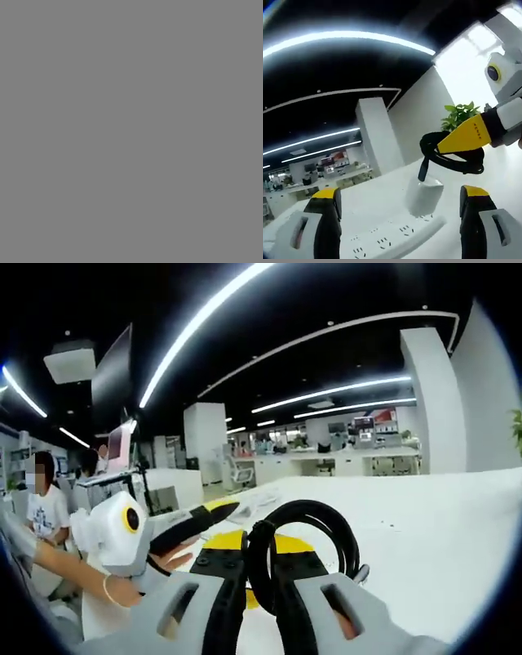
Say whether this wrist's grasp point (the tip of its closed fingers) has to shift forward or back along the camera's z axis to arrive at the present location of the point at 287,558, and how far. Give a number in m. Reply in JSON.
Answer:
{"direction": "back", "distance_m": 0.044}

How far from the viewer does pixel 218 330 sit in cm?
212.0

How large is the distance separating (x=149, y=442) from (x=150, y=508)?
399.4cm

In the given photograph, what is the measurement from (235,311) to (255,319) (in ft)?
1.133

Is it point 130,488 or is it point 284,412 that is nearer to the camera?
point 130,488

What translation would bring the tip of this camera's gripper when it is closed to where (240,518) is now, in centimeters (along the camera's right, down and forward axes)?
(-7.4, 13.7, 40.0)

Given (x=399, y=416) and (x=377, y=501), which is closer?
(x=377, y=501)

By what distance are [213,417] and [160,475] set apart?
316.1cm

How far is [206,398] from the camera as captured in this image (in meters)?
4.868

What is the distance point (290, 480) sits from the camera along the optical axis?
1.051 metres

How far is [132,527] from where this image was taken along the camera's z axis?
0.129 metres

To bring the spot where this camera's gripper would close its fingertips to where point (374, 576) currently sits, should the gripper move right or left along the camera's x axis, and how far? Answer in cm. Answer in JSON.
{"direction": "right", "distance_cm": 17.0}

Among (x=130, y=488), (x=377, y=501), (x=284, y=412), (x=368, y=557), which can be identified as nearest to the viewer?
(x=368, y=557)

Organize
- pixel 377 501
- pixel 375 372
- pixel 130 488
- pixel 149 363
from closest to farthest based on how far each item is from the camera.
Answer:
pixel 377 501 < pixel 130 488 < pixel 149 363 < pixel 375 372

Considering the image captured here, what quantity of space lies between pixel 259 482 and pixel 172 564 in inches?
122.26

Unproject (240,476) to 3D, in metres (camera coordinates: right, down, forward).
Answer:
(-0.381, 0.356, 3.335)

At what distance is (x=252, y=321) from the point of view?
1.978 m

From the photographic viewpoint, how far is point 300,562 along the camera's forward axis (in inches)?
3.12

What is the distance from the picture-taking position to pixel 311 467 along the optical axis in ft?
10.048

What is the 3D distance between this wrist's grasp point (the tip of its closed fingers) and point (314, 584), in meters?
0.070

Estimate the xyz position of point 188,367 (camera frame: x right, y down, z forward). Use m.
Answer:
(-1.511, -1.923, 3.094)

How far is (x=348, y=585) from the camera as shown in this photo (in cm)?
5.2

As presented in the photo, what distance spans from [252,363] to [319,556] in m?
3.542

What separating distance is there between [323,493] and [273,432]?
4601 millimetres

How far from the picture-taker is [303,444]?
463.0 cm

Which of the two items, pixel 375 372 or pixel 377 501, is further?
pixel 375 372

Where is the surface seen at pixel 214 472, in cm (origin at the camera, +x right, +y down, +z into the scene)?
(-123.2, 39.0, 462.6)
